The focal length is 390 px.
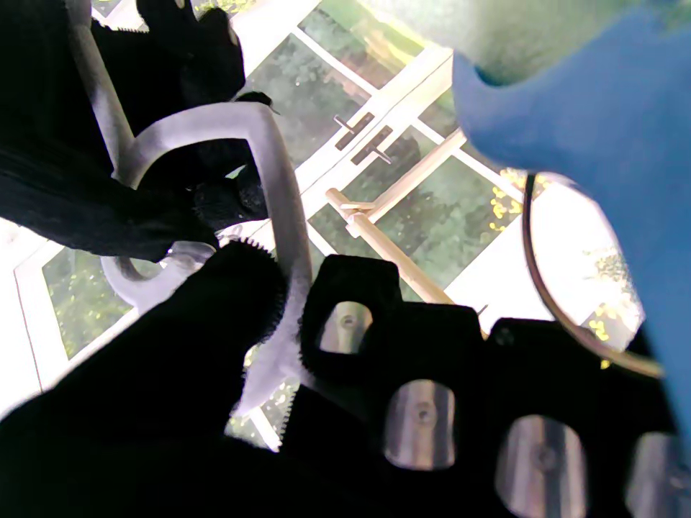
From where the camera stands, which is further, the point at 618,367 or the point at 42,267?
the point at 42,267

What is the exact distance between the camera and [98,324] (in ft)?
2.046

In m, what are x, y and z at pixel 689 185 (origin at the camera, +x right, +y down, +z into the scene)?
(0.054, -0.012, 0.055)

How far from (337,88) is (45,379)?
60.0 centimetres

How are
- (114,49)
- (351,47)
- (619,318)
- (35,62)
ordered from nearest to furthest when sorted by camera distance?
(35,62) < (114,49) < (619,318) < (351,47)

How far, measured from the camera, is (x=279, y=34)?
0.691 meters

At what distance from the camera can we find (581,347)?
2.62 inches

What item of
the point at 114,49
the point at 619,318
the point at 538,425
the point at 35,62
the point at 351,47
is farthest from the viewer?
the point at 351,47

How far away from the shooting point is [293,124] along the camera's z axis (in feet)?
2.034

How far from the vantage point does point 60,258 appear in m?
0.696

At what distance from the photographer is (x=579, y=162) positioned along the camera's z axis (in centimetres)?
7.1

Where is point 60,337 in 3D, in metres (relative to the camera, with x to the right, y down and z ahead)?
(-0.415, 0.115, 0.636)

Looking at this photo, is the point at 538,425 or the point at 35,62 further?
the point at 35,62

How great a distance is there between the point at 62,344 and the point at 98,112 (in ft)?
1.931

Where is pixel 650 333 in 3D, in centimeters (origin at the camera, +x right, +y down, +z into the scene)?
(4.9, 1.2, 5.8)

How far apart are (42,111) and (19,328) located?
2.233 feet

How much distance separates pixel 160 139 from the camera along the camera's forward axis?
0.159m

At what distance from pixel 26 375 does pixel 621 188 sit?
2.562 feet

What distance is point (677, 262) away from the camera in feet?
0.181

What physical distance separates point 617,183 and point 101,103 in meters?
0.178

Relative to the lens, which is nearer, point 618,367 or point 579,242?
point 618,367

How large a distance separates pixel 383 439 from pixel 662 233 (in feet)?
0.187

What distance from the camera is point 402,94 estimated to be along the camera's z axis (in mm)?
570
